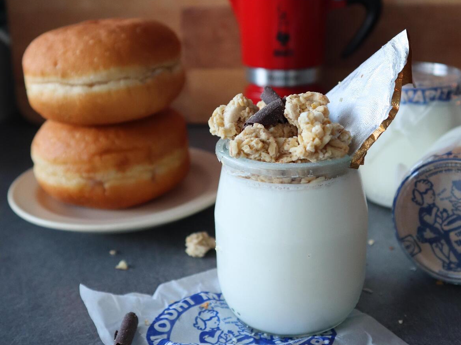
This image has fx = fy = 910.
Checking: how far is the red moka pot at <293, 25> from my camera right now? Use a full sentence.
The z-distance from the camera to the red moka pot at <293, 25> is 0.661 meters.
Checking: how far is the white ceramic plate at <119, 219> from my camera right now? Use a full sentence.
The z-distance from the camera to the white ceramic plate at <119, 219> is 0.528 meters.
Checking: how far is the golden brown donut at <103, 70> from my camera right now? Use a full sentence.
The z-distance from the camera to the golden brown donut at <103, 70> is 0.511 meters.
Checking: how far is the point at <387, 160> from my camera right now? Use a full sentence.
The z-distance from the camera to the point at <387, 160> is 0.553 meters.
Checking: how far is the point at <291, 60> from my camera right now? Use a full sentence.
The z-distance from the camera to the point at <291, 60> is 0.676 meters.
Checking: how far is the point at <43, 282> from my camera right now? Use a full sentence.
The z-distance from the camera to the point at <43, 282> is 0.495 meters.
